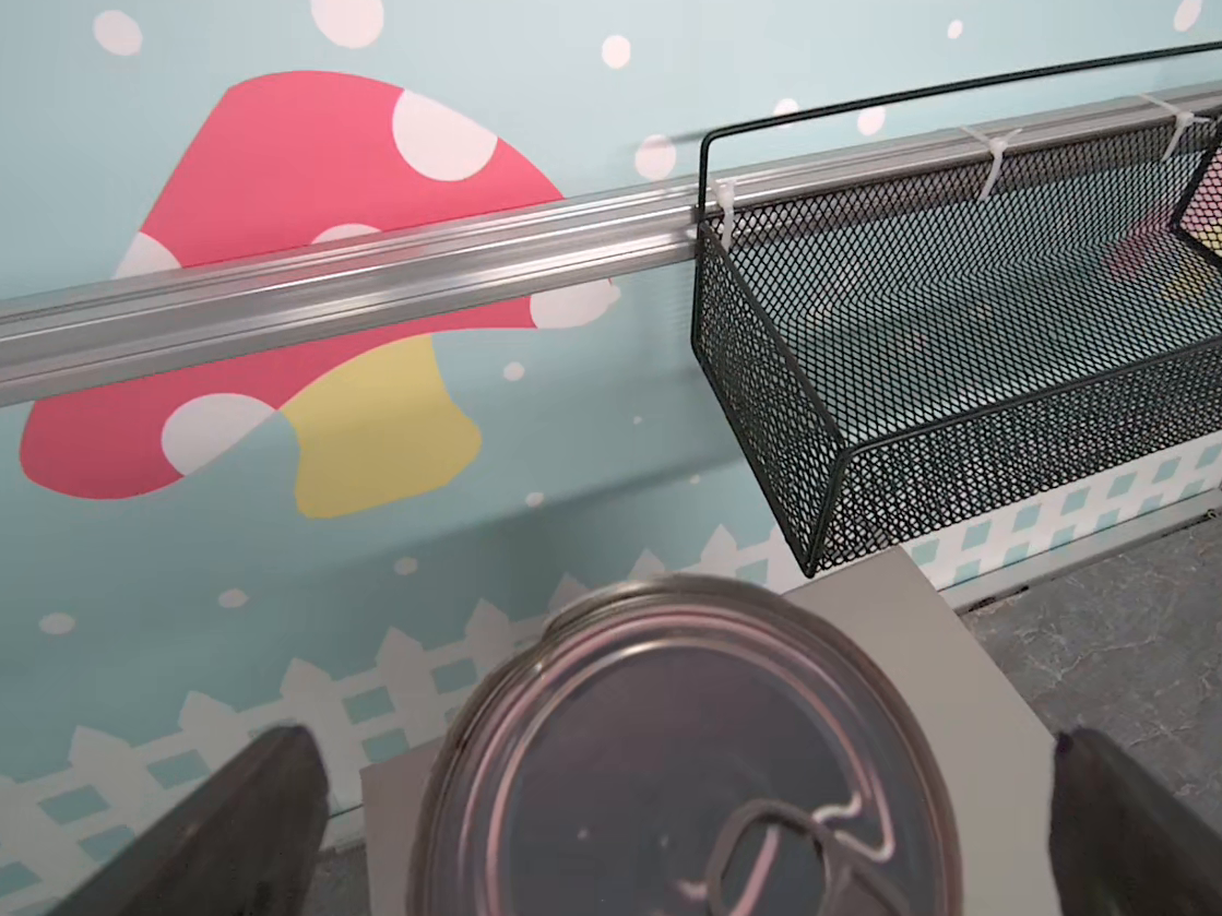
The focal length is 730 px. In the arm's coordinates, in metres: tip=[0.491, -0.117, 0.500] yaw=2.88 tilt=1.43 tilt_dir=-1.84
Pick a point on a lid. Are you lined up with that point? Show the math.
Lid: at (689, 858)
Going straight down, the gripper lands at: (674, 885)
Error right in the picture ~ 0.002 m
Error up in the picture ~ 0.004 m
Picture right, in the arm's axes = (cos(yaw), sin(yaw)) = (cos(2.88), sin(2.88)) = (-0.966, 0.259)
Picture up, in the arm's axes = (-sin(yaw), cos(yaw)) = (-0.259, -0.966)
Move = error right * picture right + error up * picture up = 0.002 * (-0.966, 0.259) + 0.004 * (-0.259, -0.966) = (-0.003, -0.003) m
Target = tip + move = (0.491, -0.117) + (-0.003, -0.003) = (0.488, -0.120) m
Distance to move = sqrt((-0.003)**2 + (-0.003)**2) = 0.004 m
Lined up (within 0.02 m)? 0.004 < 0.02, so yes
